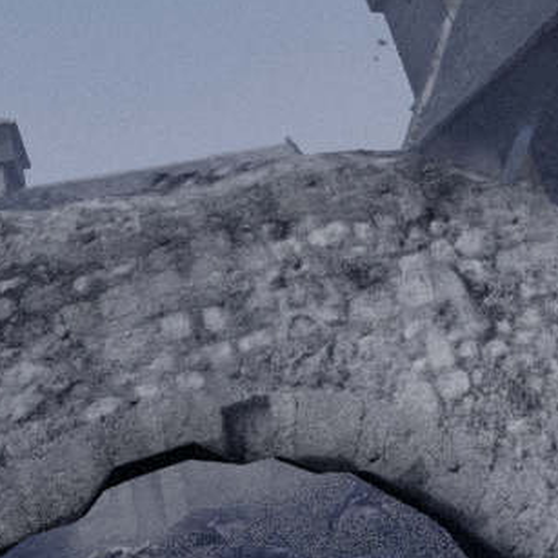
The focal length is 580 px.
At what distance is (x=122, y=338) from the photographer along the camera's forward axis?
2.14 metres

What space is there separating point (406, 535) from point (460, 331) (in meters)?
8.92

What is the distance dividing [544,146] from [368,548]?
283 inches

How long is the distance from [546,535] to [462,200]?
1210 millimetres

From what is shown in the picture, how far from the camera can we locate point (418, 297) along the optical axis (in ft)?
7.55

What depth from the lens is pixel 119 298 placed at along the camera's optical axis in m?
2.17

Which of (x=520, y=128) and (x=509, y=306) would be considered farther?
(x=520, y=128)

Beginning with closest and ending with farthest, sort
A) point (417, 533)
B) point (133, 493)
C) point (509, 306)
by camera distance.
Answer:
point (509, 306)
point (417, 533)
point (133, 493)

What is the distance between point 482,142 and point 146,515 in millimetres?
14783

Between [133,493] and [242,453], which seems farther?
[133,493]

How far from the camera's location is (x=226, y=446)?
2.14m

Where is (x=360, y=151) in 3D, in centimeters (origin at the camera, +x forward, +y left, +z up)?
(259, -37, 59)

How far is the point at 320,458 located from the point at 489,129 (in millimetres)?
10912

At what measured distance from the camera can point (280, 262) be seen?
226cm

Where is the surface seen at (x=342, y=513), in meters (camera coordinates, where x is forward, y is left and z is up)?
(12.22, -1.23, -4.32)

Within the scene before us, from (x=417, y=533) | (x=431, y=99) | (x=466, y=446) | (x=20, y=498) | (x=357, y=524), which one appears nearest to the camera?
(x=20, y=498)

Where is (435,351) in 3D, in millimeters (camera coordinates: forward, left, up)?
(2264, -585, -249)

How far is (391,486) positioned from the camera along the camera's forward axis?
2.24m

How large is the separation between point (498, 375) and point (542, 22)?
29.7 ft

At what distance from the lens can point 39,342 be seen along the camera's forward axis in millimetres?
2110

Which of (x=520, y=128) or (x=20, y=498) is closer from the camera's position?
(x=20, y=498)

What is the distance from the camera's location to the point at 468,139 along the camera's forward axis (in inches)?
484

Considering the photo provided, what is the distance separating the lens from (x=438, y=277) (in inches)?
91.8
